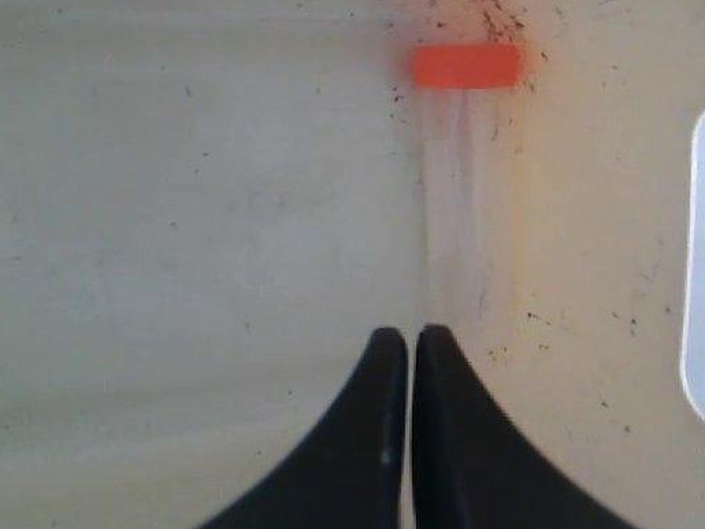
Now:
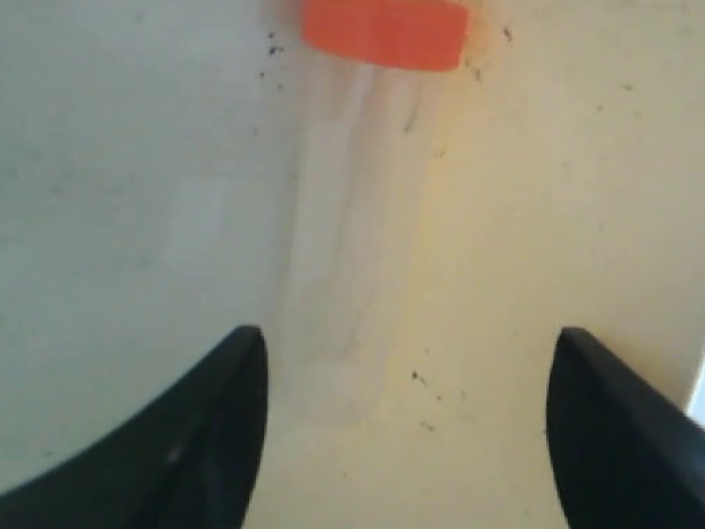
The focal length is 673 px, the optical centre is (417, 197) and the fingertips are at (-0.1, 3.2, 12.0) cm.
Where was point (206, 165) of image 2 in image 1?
[363, 179]
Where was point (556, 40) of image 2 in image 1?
[570, 50]
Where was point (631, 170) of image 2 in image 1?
[629, 118]
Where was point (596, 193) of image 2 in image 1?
[613, 141]
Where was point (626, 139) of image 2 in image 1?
[622, 99]
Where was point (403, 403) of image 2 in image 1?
[524, 337]
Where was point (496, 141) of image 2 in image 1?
[550, 128]
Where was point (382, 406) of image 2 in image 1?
[511, 344]
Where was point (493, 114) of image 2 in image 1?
[546, 111]
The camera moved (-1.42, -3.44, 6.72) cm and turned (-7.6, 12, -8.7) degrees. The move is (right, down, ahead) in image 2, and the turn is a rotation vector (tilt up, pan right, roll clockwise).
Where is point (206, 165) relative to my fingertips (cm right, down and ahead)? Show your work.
Same point in image 1: (363, 179)
Lens distortion: small
Corrected for the turn = (363, 179) rotated by (7.6, -12, 8.7) degrees = (226, 67)
Shift in y = 67 - 165 = -98 px
Pixels from centre = 67 - 197 = -130 px
Depth = (focal length * move down - pixels from centre * move ahead) / shift = (673 * (-3.44) - (-130) * 6.72) / (-98) = (-2315.12 - (-873.6)) / (-98) = -1441.52 / (-98) = 14.7 cm
Right of the camera = (x - centre x) * depth / focal length = (206 - 417) * 14.7 / 673 = -4.6 cm
Down from the camera = (y - centre y) * depth / focal length = (165 - 197) * 14.7 / 673 = -0.7 cm
From the fingertips = (right, down, depth) - fingertips = (-4.6, -0.7, 14.7) - (-0.1, 3.2, 12.0) = (-4.5, -3.9, 2.7) cm
Between the fingers? no
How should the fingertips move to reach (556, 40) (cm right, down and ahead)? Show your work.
Same point in image 1: (570, 50)
Lens distortion: small
Corrected for the turn = (570, 50) rotated by (7.6, -12, 8.7) degrees = (457, -26)
Shift in x = 457 - 556 = -99 px
Pixels from centre = 457 - 417 = 40 px
Depth = (focal length * move right - pixels from centre * move ahead) / shift = (673 * (-1.42) - 40 * 6.72) / (-99) = (-955.66 - 268.8) / (-99) = -1224.46 / (-99) = 12.4 cm
Right of the camera = (x - centre x) * depth / focal length = (556 - 417) * 12.4 / 673 = 2.6 cm
Down from the camera = (y - centre y) * depth / focal length = (40 - 197) * 12.4 / 673 = -2.9 cm
From the fingertips = (right, down, depth) - fingertips = (2.6, -2.9, 12.4) - (-0.1, 3.2, 12.0) = (2.7, -6.1, 0.4) cm
Between the fingers? no
